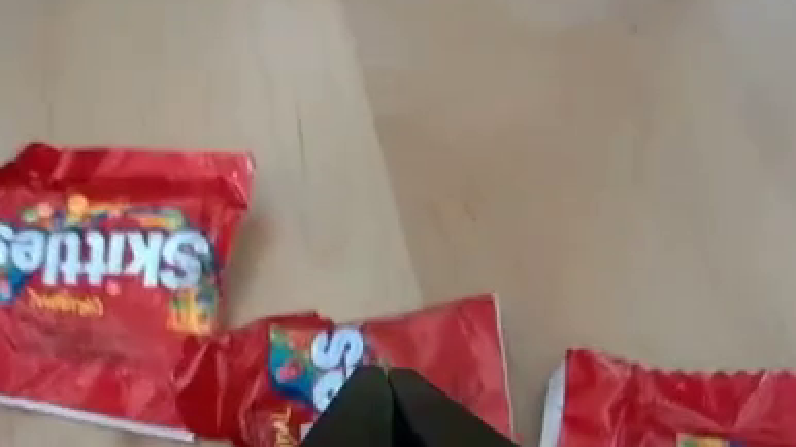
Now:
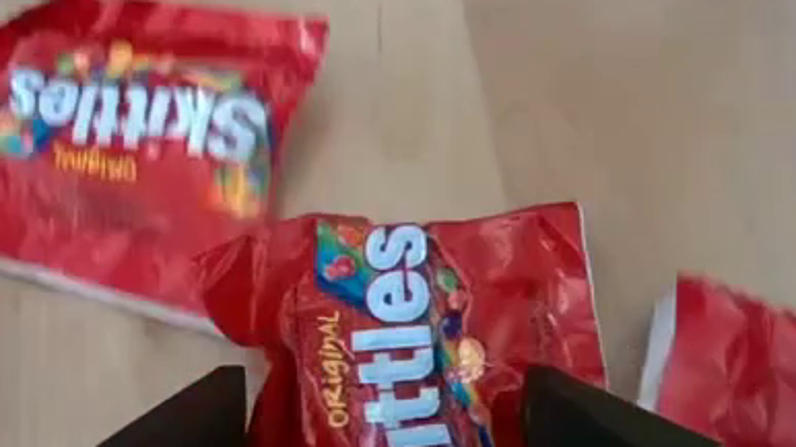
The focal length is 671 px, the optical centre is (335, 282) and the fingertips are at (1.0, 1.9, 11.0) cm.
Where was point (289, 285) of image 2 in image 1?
[247, 386]
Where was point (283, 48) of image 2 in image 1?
[217, 180]
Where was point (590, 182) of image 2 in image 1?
[498, 269]
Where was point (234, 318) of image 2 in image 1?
[203, 418]
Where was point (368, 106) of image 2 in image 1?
[297, 216]
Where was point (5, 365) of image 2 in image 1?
out of view
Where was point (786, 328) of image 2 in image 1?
[655, 388]
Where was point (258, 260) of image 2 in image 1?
[221, 364]
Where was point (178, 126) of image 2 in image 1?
[134, 263]
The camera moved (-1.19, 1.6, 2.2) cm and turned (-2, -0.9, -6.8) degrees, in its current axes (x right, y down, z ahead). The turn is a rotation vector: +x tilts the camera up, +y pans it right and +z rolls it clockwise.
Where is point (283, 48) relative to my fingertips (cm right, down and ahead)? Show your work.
In image 1: (217, 180)
Lens distortion: small
Without the rotation = (217, 180) rotated by (2, 0.9, 6.8) degrees = (241, 144)
Shift in y = 144 − 48 = 96 px
Pixels from centre = 144 − 282 = -138 px
Depth = (focal length × move down − pixels from centre × move ahead) / shift = (671 × 1.6 − (-138) × 2.2) / 96 = (1073.6 − (-303.6)) / 96 = 1377.2 / 96 = 14.3 cm
Right of the camera = (x − centre x) × depth / focal length = (283 − 335) × 14.3 / 671 = -1.1 cm
Down from the camera = (y − centre y) × depth / focal length = (48 − 282) × 14.3 / 671 = -5.0 cm
Offset = (right, down, depth) − fingertips = (-1.1, -5.0, 14.3) − (1.0, 1.9, 11.0) = (-2.1, -6.9, 3.3) cm
Between the fingers? no
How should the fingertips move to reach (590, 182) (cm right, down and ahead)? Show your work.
In image 1: (498, 269)
Lens distortion: small
Without the rotation = (498, 269) rotated by (2, 0.9, 6.8) degrees = (511, 266)
Shift in y = 266 − 182 = 84 px
Pixels from centre = 266 − 282 = -16 px
Depth = (focal length × move down − pixels from centre × move ahead) / shift = (671 × 1.6 − (-16) × 2.2) / 84 = (1073.6 − (-35.2)) / 84 = 1108.8 / 84 = 13.2 cm
Right of the camera = (x − centre x) × depth / focal length = (590 − 335) × 13.2 / 671 = 5.0 cm
Down from the camera = (y − centre y) × depth / focal length = (182 − 282) × 13.2 / 671 = -2.0 cm
Offset = (right, down, depth) − fingertips = (5.0, -2.0, 13.2) − (1.0, 1.9, 11.0) = (4.0, -3.9, 2.2) cm
Between the fingers? no
